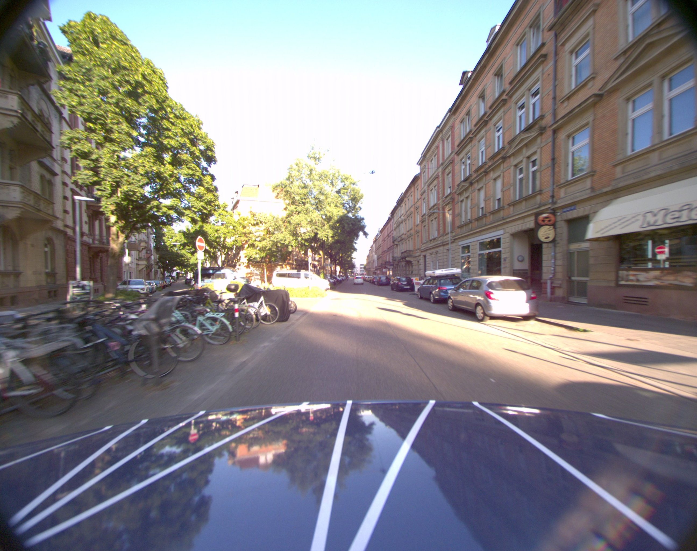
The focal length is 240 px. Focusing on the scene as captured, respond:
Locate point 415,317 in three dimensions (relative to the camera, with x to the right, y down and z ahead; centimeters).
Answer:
(259, 154, 959)

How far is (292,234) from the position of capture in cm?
2618

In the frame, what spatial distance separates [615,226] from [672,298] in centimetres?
255

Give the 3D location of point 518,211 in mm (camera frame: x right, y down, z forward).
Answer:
(9454, -3764, 13760)

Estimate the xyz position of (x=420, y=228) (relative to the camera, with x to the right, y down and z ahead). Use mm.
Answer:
(9670, -6817, 33492)

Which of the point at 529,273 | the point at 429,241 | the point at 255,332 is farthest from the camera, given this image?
the point at 429,241

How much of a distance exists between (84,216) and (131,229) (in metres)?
10.9

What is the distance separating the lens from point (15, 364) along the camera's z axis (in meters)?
2.75

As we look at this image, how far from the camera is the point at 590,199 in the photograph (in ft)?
30.7

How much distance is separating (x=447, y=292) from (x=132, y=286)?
23279 millimetres

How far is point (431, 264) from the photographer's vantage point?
29.2 meters

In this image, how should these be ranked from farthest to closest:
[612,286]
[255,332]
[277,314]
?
[612,286] > [277,314] > [255,332]

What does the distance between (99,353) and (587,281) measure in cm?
1471

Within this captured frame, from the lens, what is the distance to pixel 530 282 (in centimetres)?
1459

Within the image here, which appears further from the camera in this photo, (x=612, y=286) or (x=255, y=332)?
(x=612, y=286)

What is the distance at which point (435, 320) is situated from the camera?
8923mm

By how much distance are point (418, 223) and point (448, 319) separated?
28.2 metres

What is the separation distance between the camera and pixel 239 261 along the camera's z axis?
137 feet

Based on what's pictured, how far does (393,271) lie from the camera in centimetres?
5755

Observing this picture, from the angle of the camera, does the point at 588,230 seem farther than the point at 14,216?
No

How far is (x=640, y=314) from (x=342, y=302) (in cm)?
1219

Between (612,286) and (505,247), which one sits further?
(505,247)

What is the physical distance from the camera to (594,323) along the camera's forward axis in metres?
7.57
